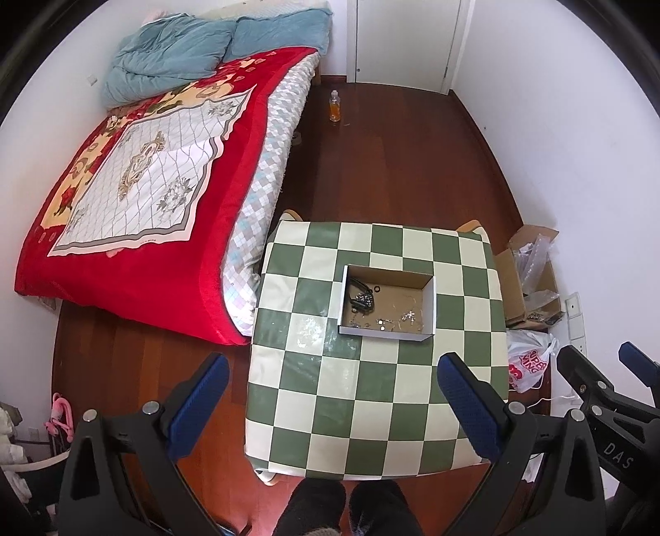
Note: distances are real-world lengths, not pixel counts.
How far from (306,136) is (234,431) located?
5.346 ft

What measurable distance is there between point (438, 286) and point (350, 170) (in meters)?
0.960

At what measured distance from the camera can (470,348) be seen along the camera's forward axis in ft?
1.577

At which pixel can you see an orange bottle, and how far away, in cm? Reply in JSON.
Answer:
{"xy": [335, 106], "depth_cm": 136.3}

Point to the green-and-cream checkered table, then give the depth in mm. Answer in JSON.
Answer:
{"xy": [371, 392], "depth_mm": 456}

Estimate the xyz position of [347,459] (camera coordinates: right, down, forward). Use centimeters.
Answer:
(3.2, 35.1, 40.2)

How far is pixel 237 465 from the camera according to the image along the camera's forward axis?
0.743 m

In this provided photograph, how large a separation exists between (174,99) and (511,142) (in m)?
1.976

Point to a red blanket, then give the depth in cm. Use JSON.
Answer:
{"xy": [136, 198], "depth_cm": 63.4}

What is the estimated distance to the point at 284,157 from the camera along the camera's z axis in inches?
29.78

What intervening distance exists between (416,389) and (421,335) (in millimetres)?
117

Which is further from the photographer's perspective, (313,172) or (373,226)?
(313,172)

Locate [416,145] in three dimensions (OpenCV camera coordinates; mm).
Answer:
(531, -845, 1372)

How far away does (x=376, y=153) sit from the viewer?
133.1cm

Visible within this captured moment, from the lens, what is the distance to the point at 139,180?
67.4 centimetres

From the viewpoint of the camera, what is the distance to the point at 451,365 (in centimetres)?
9.8

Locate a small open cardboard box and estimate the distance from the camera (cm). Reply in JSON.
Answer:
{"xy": [430, 303], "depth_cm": 46.6}

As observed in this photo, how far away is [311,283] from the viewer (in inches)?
21.53

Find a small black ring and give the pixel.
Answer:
(376,289)

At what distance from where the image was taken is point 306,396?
0.456 meters

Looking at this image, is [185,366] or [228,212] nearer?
[228,212]

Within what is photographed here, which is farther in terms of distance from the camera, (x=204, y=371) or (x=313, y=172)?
(x=313, y=172)
